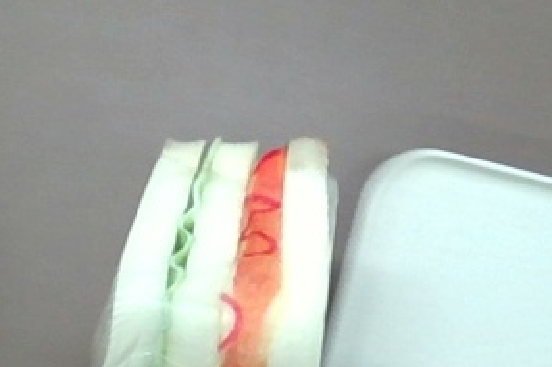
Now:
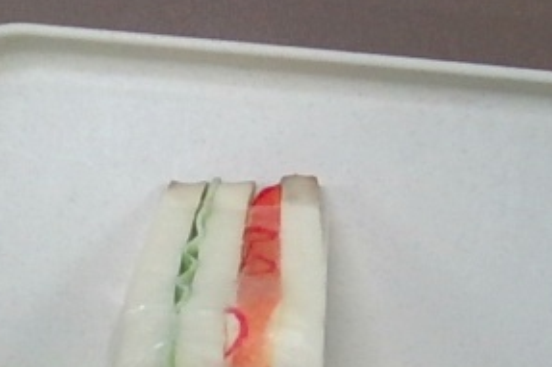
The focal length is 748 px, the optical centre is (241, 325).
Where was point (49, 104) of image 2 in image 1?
[441, 192]
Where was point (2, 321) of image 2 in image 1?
[390, 314]
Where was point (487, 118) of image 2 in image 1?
out of view
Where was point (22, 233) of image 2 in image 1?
[411, 265]
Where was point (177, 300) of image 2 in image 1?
moved
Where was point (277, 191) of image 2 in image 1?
moved
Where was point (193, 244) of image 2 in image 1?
moved
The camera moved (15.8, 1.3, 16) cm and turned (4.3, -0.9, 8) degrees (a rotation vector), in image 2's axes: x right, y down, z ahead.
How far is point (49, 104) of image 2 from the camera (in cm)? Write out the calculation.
Match in image 1: (441, 192)
Lens distortion: small
Without the rotation = (441, 192) rotated by (-4.3, 0.9, -8) degrees = (435, 222)
Parallax in x = 435 - 49 = 386 px
Pixels from centre = 435 - 241 = 194 px
Depth = (focal length * move right - pixels from centre * move ahead) / parallax = (748 * 15.8 - 194 * 16) / 386 = (11818.4 - 3104) / 386 = 8714.4 / 386 = 22.6 cm
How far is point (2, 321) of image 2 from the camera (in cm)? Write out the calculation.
Match in image 1: (390, 314)
Lens distortion: small
Without the rotation = (390, 314) rotated by (-4.3, 0.9, -8) degrees = (403, 349)
Parallax in x = 403 - 2 = 401 px
Pixels from centre = 403 - 241 = 162 px
Depth = (focal length * move right - pixels from centre * move ahead) / parallax = (748 * 15.8 - 162 * 16) / 401 = (11818.4 - 2592) / 401 = 9226.4 / 401 = 23.0 cm
